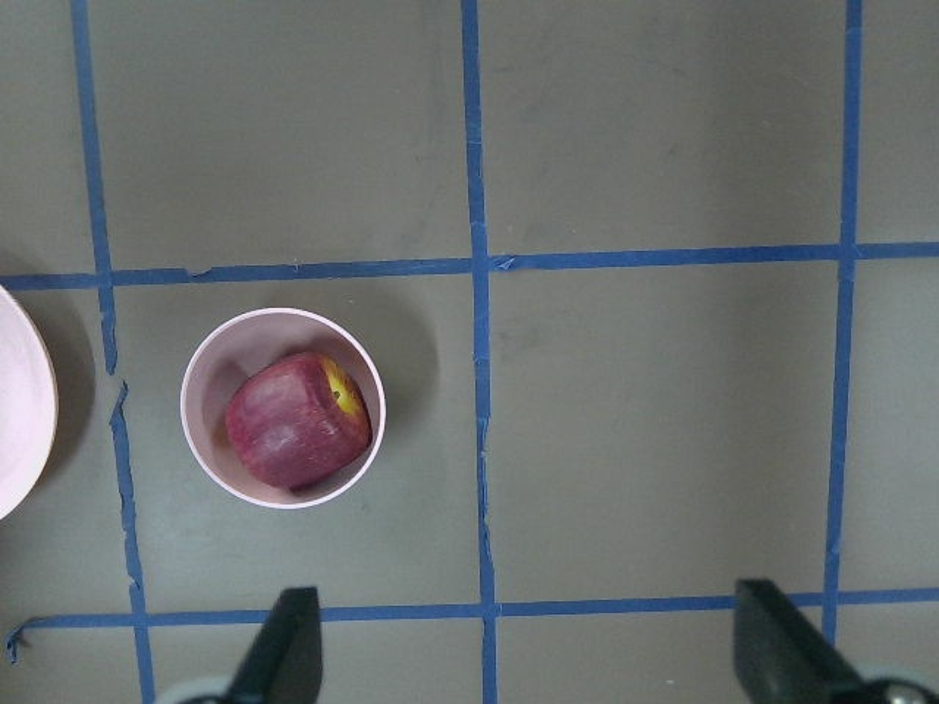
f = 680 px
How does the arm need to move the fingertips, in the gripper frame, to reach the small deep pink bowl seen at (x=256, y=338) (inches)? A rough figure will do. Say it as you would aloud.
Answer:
left by six inches, up by two inches, forward by eleven inches
